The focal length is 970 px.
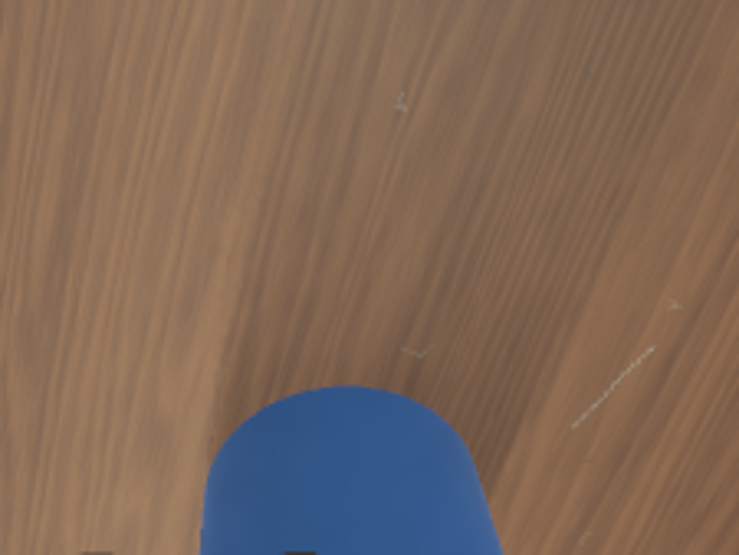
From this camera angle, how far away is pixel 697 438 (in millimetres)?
298

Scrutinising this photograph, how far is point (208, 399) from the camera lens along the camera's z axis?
10.84 inches

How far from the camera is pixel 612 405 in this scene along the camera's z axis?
29.0 cm

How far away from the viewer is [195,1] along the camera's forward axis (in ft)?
0.75

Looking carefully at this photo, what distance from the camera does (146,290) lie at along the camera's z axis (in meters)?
0.26

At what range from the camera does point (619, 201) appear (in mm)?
261

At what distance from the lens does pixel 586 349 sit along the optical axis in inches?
11.04
